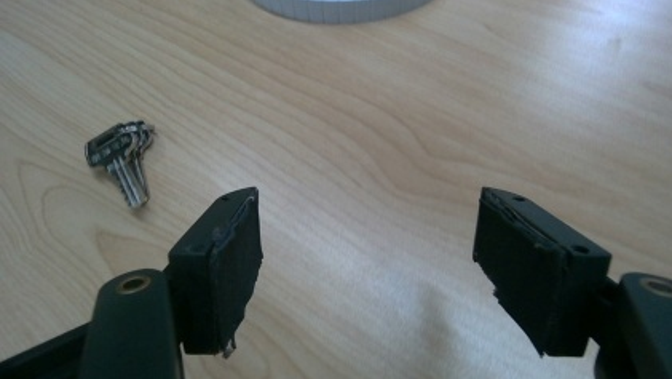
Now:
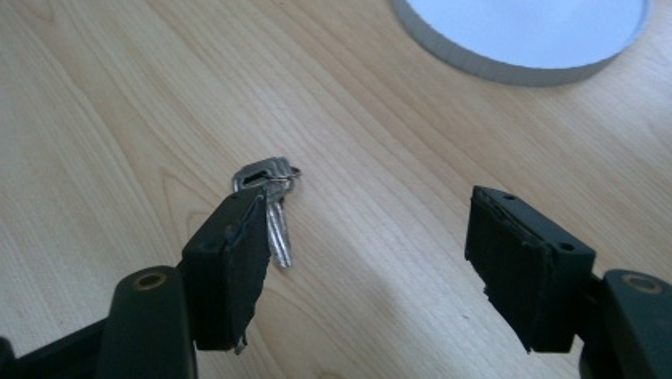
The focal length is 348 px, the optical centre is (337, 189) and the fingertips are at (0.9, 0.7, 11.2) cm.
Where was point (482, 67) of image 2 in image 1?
[325, 13]
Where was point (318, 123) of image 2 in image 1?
[177, 89]
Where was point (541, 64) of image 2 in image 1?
out of view
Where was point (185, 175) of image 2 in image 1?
[43, 159]
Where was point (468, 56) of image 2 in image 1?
[308, 6]
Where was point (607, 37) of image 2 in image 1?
out of view
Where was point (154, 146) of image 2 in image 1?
[10, 142]
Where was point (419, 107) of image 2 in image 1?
[272, 57]
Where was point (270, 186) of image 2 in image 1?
[121, 142]
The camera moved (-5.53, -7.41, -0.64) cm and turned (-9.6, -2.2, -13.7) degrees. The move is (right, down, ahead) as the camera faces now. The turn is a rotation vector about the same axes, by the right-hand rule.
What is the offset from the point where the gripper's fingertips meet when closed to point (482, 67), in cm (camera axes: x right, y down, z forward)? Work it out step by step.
Same point in image 1: (325, 13)
Lens distortion: small
Without the rotation = (325, 13) rotated by (9.6, 2.2, 13.7) degrees = (392, -64)
Disparity in y = -64 - 67 = -131 px
Pixels from centre = -64 - 189 = -253 px
Depth = (focal length × move down - pixels from centre × move ahead) / disparity = (348 × (-7.41) - (-253) × (-0.64)) / (-131) = (-2578.68 - 161.92) / (-131) = -2740.6 / (-131) = 20.9 cm
Right of the camera = (x - centre x) × depth / focal length = (482 - 337) × 20.9 / 348 = 8.7 cm
Down from the camera = (y - centre y) × depth / focal length = (67 - 189) × 20.9 / 348 = -7.3 cm
From the fingertips = (right, down, depth) - fingertips = (8.7, -7.3, 20.9) - (0.9, 0.7, 11.2) = (7.8, -8.0, 9.7) cm
Between the fingers? no
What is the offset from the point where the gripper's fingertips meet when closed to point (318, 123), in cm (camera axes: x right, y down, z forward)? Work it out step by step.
Same point in image 1: (177, 89)
Lens distortion: small
Without the rotation = (177, 89) rotated by (9.6, 2.2, 13.7) degrees = (218, -12)
Disparity in y = -12 - 123 = -135 px
Pixels from centre = -12 - 189 = -201 px
Depth = (focal length × move down - pixels from centre × move ahead) / disparity = (348 × (-7.41) - (-201) × (-0.64)) / (-135) = (-2578.68 - 128.64) / (-135) = -2707.32 / (-135) = 20.1 cm
Right of the camera = (x - centre x) × depth / focal length = (318 - 337) × 20.1 / 348 = -1.1 cm
Down from the camera = (y - centre y) × depth / focal length = (123 - 189) × 20.1 / 348 = -3.8 cm
From the fingertips = (right, down, depth) - fingertips = (-1.1, -3.8, 20.1) - (0.9, 0.7, 11.2) = (-2.0, -4.5, 8.9) cm
Between the fingers? no
